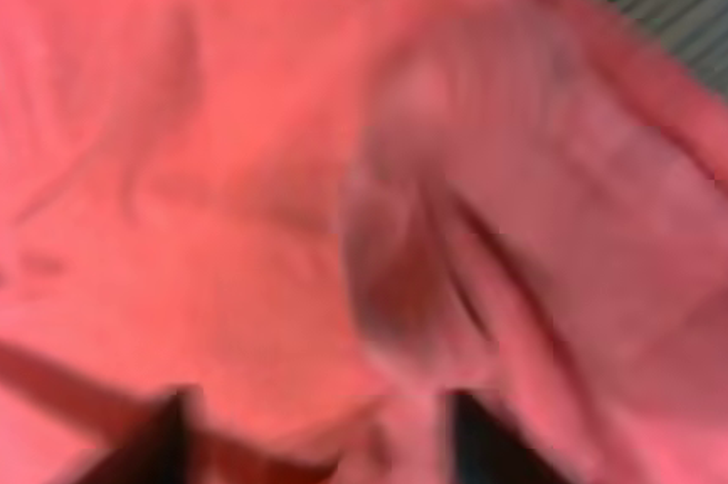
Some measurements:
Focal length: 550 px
How far does the red fabric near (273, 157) sit to either side of the jaws?
left: 1.6 centimetres
How deep is the red fabric relative to the fingertips, in the gripper's pointing direction?
1: 3.9 centimetres
2: 6.8 centimetres
3: 2.2 centimetres
4: 1.2 centimetres
2
